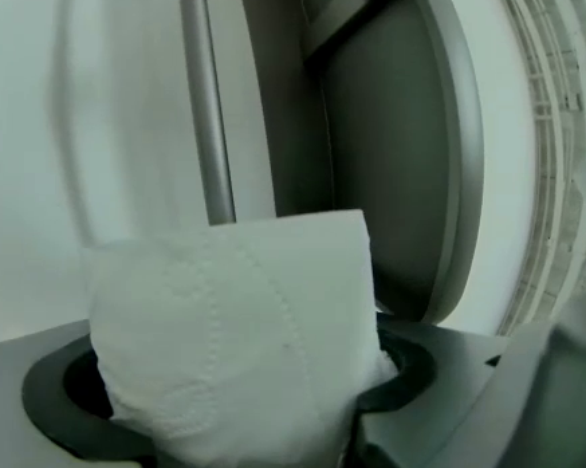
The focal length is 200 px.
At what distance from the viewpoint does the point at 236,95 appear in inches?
4.13

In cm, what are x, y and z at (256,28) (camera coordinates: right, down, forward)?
(-1.5, -13.5, 9.4)

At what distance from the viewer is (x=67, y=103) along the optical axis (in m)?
0.057

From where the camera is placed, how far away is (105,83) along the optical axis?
0.067 meters

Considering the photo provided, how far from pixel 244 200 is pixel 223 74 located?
8.3 cm

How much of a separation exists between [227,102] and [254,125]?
22 mm

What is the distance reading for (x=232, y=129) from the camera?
0.110 metres

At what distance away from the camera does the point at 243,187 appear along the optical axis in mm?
124

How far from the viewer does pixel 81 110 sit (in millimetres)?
64

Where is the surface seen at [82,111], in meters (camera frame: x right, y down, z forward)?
(-0.120, -0.072, 0.065)

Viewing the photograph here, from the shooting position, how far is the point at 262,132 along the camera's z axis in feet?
0.390

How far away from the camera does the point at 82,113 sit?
0.214 feet

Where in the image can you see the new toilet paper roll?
[232, 317]
